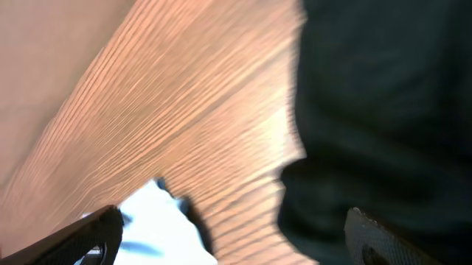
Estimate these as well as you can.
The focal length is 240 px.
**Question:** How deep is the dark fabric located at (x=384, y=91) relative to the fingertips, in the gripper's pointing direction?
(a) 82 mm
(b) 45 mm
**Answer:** a

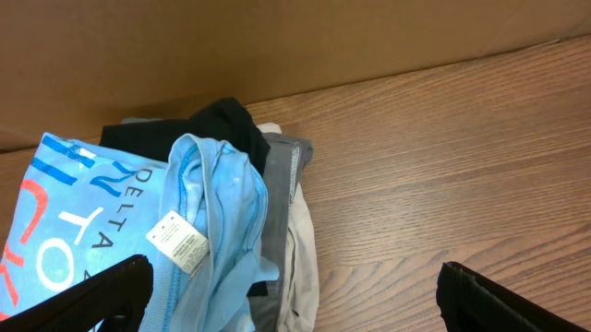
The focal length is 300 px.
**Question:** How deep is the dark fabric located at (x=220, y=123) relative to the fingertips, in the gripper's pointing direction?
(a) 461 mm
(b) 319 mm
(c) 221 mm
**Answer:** c

